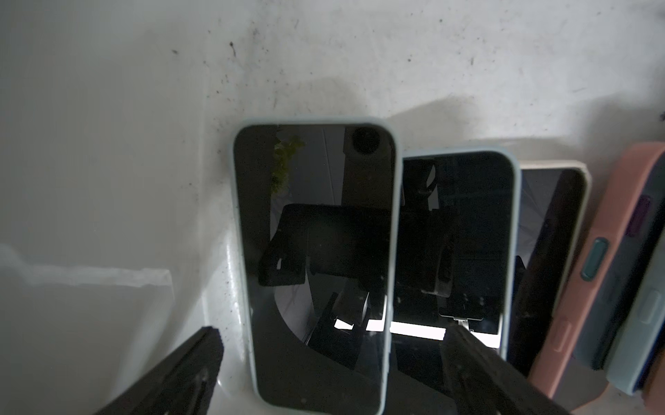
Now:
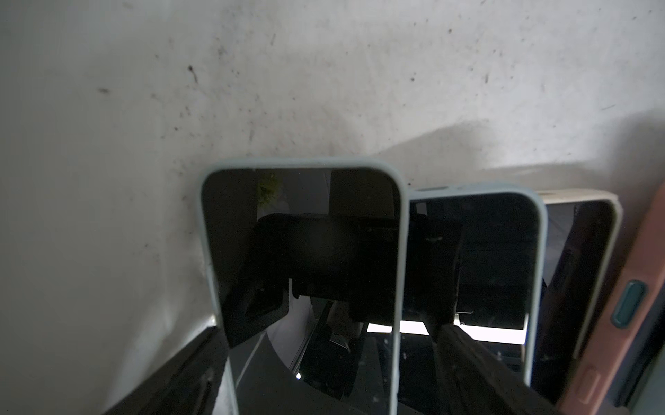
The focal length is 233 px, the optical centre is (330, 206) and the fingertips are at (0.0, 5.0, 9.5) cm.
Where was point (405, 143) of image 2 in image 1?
[402, 114]
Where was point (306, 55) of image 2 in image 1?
[322, 37]
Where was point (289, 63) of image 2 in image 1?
[308, 44]
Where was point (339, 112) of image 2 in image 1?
[347, 85]
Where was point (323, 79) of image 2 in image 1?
[335, 57]
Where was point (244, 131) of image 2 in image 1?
[269, 99]
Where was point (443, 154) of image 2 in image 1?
[435, 125]
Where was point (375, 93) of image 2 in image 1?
[378, 70]
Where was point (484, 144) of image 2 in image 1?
[471, 118]
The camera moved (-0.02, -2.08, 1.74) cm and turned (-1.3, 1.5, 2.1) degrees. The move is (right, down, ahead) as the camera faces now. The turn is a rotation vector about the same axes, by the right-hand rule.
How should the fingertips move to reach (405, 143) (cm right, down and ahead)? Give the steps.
Same point in image 1: (402, 114)
Lens distortion: small
Corrected for the turn = (402, 114) rotated by (1.3, -1.5, -2.1) degrees = (393, 106)
Shift in y = 106 - 143 = -37 px
Pixels from centre = 106 - 206 = -100 px
Depth = (focal length * move down - pixels from centre * move ahead) / shift = (233 * (-2.08) - (-100) * 1.74) / (-37) = (-484.64 - (-174)) / (-37) = -310.64 / (-37) = 8.4 cm
Right of the camera: about 2.7 cm
Down from the camera: about -2.1 cm
From the fingertips = (right, down, depth) - fingertips = (2.7, -2.1, 8.4) - (0.0, 5.0, 9.5) = (2.7, -7.1, -1.1) cm
Between the fingers? no
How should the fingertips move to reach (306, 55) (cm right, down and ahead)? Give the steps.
Same point in image 1: (322, 37)
Lens distortion: small, but non-square pixels can throw off triangulation
Depth by eye: about 8.0 cm
Right of the camera: about -0.8 cm
Down from the camera: about -4.9 cm
From the fingertips = (right, down, depth) - fingertips = (-0.8, -4.9, 8.0) - (0.0, 5.0, 9.5) = (-0.8, -9.9, -1.5) cm
Between the fingers? no
